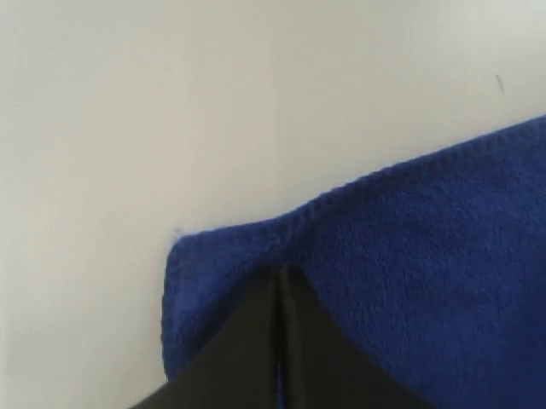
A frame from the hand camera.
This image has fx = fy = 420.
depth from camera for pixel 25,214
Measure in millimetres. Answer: 118 millimetres
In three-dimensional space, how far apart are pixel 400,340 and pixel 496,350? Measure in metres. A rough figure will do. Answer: 0.03 metres
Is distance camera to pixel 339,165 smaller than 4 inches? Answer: Nope
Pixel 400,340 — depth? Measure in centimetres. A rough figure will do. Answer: 13 centimetres
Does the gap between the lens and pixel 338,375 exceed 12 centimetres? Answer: Nope
